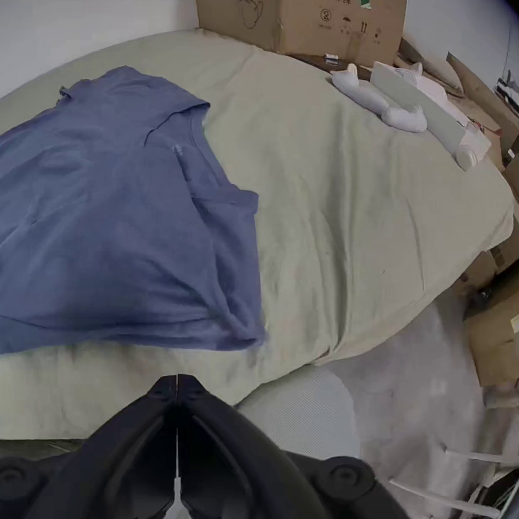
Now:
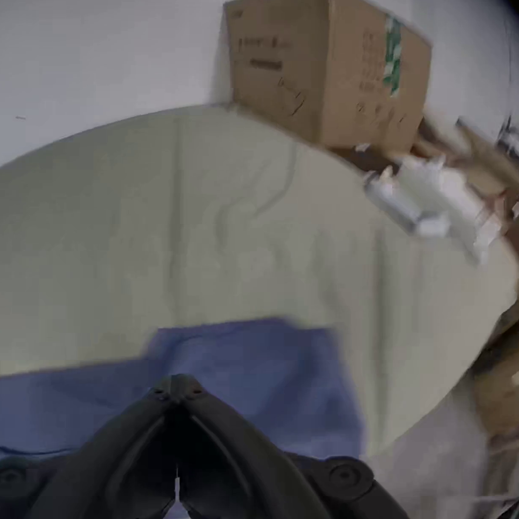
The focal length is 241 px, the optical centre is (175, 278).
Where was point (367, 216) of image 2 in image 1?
[327, 98]
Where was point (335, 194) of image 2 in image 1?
[289, 80]
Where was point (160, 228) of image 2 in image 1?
[93, 121]
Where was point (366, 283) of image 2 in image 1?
[319, 144]
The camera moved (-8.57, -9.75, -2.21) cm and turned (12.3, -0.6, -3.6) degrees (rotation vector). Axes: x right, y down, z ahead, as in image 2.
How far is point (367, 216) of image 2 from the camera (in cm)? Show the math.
In image 1: (327, 98)
Lens distortion: too large to triangulate
Estimated depth ≈ 33.2 cm
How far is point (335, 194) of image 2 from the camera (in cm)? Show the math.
In image 1: (289, 80)
Lens distortion: too large to triangulate
Estimated depth ≈ 37.8 cm
